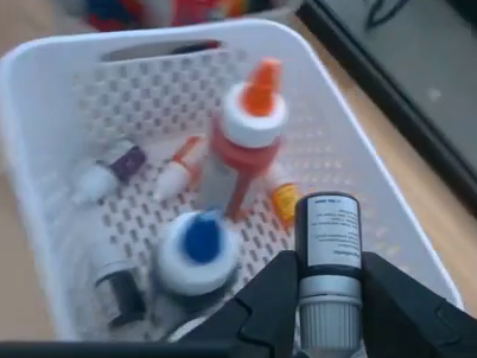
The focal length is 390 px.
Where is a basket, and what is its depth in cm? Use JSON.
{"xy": [93, 89], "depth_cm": 19.1}
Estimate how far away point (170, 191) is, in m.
0.232
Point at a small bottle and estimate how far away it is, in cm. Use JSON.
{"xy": [248, 128], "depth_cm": 16.6}
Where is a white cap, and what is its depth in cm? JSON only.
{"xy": [95, 185], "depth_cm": 21.6}
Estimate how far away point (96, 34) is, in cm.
17.2
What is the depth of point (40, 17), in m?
0.266
